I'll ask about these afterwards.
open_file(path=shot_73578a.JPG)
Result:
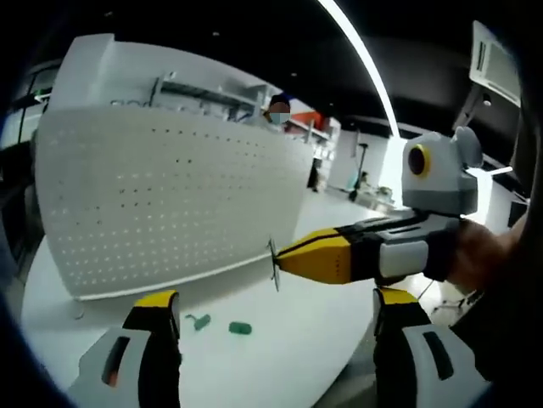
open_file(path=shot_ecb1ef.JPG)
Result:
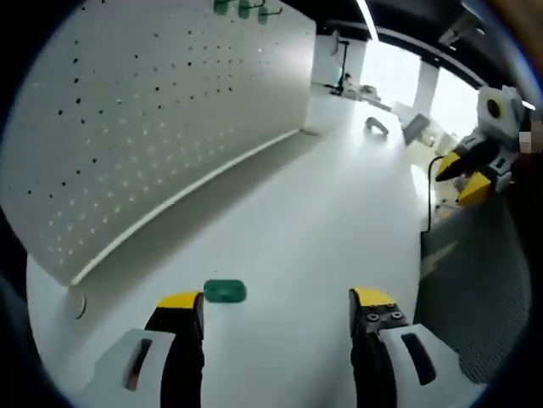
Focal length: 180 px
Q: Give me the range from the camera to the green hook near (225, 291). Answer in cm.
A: about 16.2 cm
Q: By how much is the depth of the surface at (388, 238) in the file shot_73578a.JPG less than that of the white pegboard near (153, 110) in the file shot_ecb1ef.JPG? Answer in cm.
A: 7.5 cm
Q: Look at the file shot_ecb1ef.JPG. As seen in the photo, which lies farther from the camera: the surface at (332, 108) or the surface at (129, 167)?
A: the surface at (332, 108)
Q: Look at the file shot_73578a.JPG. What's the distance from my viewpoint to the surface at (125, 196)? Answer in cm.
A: about 23.3 cm
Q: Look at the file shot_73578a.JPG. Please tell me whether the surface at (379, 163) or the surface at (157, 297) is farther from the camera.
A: the surface at (379, 163)
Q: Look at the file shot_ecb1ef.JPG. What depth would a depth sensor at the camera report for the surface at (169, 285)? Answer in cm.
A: about 16.8 cm
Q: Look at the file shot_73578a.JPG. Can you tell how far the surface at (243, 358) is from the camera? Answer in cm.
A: about 23.0 cm
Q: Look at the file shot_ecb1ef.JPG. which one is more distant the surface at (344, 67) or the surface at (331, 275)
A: the surface at (344, 67)
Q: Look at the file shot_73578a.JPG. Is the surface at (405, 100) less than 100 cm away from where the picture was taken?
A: no
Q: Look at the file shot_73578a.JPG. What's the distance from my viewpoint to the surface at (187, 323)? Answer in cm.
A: about 26.8 cm
